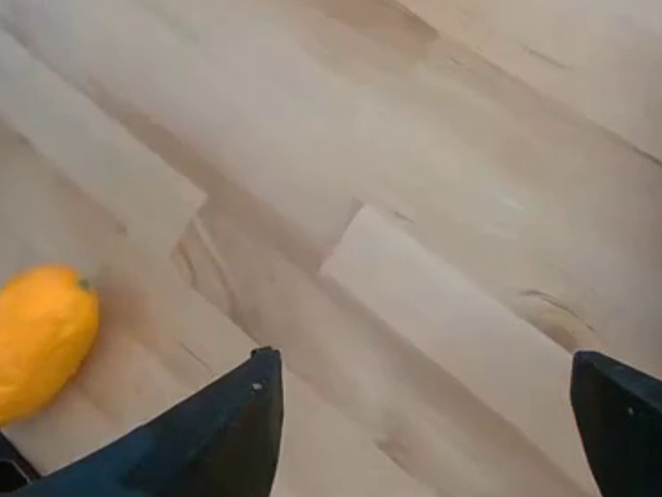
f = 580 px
Between point (x=113, y=126) and point (x=287, y=395), the one that comes first in depth is point (x=287, y=395).
The photo places point (x=400, y=58) at a depth of 30 centimetres.
The camera sees point (x=266, y=92) at a depth of 33 centimetres.
In camera coordinates, point (x=106, y=331) has a depth of 35 centimetres.
Seen from the camera, of point (x=583, y=422) and point (x=485, y=0) the further one is point (x=485, y=0).
The actual distance between point (x=266, y=92) and point (x=485, y=0) is close to 12 centimetres.
